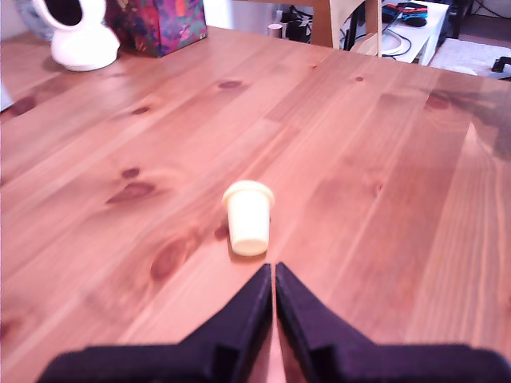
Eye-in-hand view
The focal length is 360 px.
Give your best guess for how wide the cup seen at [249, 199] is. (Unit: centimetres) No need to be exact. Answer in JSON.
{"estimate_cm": 3}
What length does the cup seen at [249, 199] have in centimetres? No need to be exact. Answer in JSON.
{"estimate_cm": 5}
